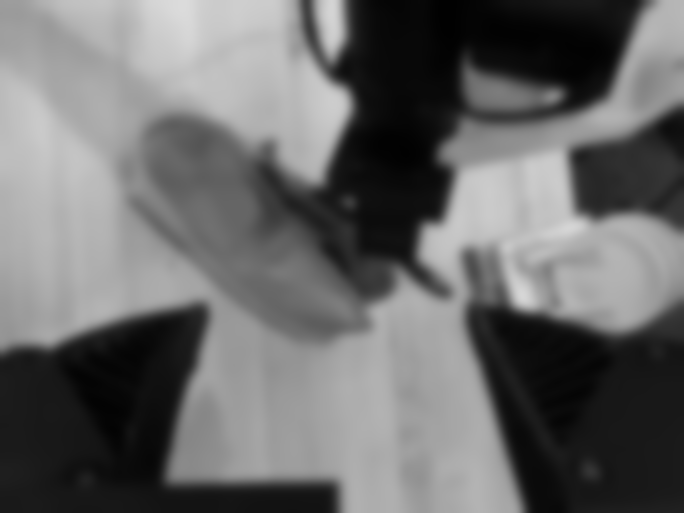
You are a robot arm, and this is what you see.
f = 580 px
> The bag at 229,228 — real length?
22.9 cm
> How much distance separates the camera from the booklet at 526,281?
62.7 cm
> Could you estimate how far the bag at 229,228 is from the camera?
43.5 cm
